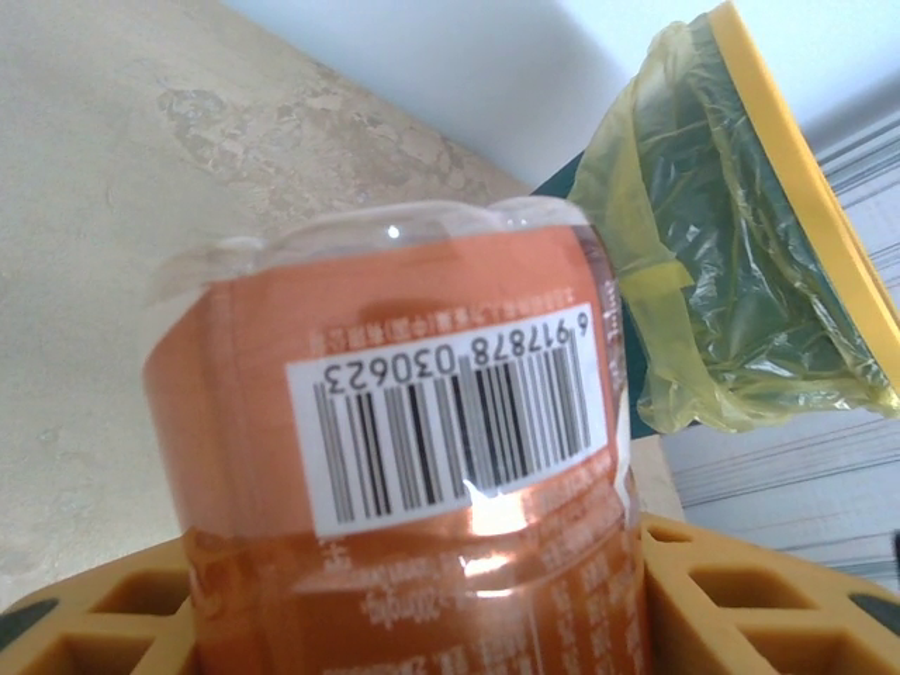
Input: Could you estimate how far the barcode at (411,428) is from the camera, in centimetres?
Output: Somewhere near 5cm.
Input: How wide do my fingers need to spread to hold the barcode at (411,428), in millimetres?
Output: 16mm wide.
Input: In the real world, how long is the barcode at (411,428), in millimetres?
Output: It's about 34mm long.
